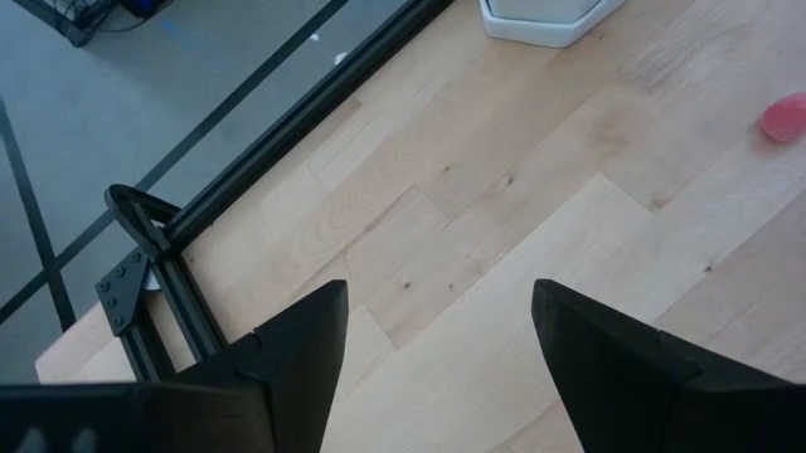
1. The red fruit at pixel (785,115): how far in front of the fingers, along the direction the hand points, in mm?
Approx. 166 millimeters.
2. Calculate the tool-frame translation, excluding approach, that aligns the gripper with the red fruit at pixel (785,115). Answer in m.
It's 0.23 meters right and 0.04 meters up in the gripper's frame.
